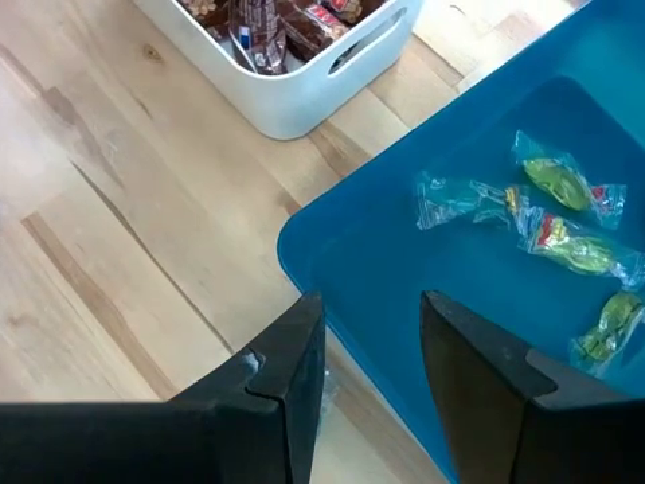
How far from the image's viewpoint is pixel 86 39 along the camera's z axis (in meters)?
0.298

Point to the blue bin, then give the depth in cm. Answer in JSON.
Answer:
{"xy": [358, 256], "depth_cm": 26.1}

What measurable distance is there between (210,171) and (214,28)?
9.5 cm

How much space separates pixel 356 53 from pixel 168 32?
125mm

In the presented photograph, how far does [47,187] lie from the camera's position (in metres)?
0.273

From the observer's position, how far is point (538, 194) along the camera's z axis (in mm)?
268

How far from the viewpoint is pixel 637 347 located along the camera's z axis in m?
0.246

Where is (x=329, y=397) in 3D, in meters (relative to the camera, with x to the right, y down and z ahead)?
(0.004, 0.087, 0.245)

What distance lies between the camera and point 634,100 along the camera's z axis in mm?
270

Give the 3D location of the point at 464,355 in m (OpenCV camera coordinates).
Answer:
(0.026, 0.021, 0.079)

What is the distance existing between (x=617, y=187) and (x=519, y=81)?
8.9cm

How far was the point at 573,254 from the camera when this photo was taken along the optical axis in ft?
0.814

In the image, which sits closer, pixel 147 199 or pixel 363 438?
pixel 363 438

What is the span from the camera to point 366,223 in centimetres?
26.5

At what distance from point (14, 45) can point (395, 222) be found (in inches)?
10.94

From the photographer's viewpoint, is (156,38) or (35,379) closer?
(35,379)

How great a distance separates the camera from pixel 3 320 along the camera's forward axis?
25.3 centimetres

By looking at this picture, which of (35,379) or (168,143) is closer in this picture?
(35,379)
